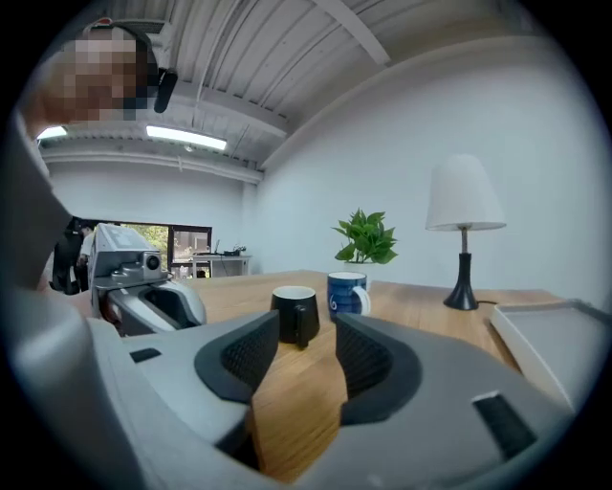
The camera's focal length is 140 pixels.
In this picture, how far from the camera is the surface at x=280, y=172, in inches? It's about 86.5 inches away.
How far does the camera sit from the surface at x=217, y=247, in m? 2.551 metres from the camera.
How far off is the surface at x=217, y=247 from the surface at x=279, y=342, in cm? Estimated: 291.6 centimetres.
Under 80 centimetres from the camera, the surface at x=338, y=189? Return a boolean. false
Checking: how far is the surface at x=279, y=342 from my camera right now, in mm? Looks like 192 millimetres.
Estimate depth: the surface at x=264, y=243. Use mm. 2478 millimetres.
